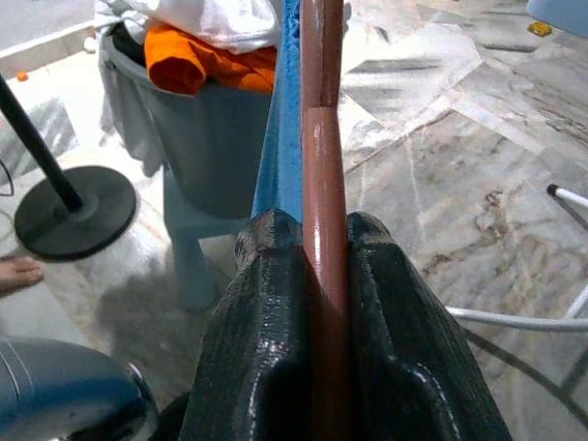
Which is nearest the camera out of point (304,54) and point (522,70)? -> Point (304,54)
Quick one: depth of the pink bar near (321,175)? Don't guess: give 'absent' if it isn't shown. -> Approx. 8.5 centimeters
Is point (508,195) set back farther from the camera than point (578,418)? (Y/N) -> Y
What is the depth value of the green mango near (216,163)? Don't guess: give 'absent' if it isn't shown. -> absent
